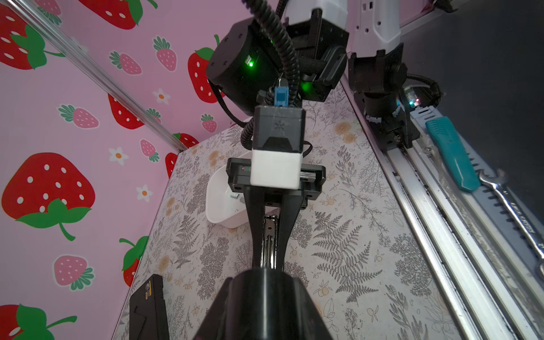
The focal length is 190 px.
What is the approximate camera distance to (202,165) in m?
0.72

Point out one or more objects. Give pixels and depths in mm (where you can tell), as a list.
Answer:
- staple strip (234, 196)
- stapler (269, 233): 184 mm
- black case (149, 312): 443 mm
- white tray (224, 217)

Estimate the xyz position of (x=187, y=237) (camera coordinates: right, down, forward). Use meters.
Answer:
(-0.225, 0.160, 0.555)

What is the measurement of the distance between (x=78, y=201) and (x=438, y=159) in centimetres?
86.4

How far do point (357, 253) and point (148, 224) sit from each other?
69.0 centimetres

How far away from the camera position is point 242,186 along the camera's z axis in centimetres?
18.8

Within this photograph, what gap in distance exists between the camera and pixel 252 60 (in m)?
0.17

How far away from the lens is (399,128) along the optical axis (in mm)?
387

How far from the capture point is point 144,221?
68.7cm

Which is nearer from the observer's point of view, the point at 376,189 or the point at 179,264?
the point at 376,189

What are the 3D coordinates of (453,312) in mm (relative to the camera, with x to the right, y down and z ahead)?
(240, 158, 239)

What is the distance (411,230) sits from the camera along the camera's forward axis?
0.31 m

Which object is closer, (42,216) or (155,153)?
(42,216)

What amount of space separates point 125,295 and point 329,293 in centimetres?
60.4

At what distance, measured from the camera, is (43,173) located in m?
0.49

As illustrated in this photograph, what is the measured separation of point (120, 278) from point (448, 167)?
841mm

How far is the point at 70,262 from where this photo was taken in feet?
1.61

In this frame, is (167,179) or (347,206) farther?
(167,179)
